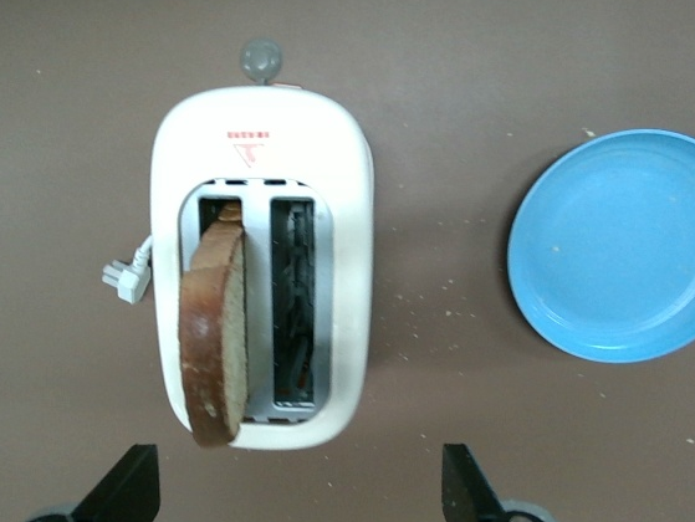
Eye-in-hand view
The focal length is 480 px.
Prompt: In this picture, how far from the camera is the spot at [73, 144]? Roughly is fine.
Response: The camera is 42 cm from the spot at [73, 144].

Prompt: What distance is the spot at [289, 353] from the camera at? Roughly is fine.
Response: I'd estimate 30 cm.

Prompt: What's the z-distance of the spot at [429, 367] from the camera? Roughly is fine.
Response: About 46 cm.

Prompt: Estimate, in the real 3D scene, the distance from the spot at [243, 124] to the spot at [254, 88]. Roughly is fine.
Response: About 2 cm.

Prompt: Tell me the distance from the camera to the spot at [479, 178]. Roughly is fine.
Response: Around 42 cm.

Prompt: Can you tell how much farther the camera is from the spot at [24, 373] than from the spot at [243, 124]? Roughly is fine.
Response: 21 cm farther.

